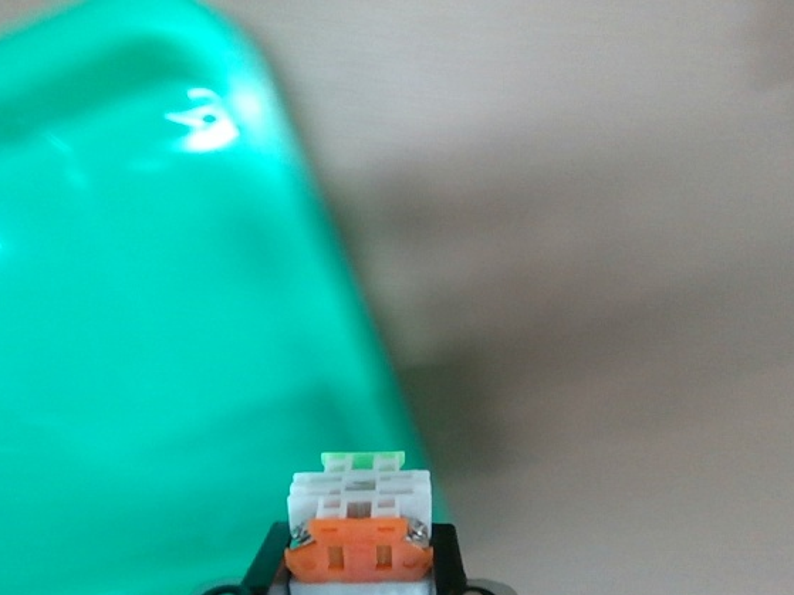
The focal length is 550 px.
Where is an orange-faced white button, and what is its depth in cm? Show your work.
Pixel: (360, 540)
Opposite edges: (289, 569), (432, 564)
Apparent size = sqrt((432 - 289)^2 + (569 - 564)^2) = 143 px
Real size: about 3.5 cm
Distance from the camera = focal length * real size / apparent size = 550 * 3.5 / 143 = 13.5 cm
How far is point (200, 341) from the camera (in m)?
0.243
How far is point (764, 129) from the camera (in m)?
0.204
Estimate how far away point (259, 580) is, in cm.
12.7
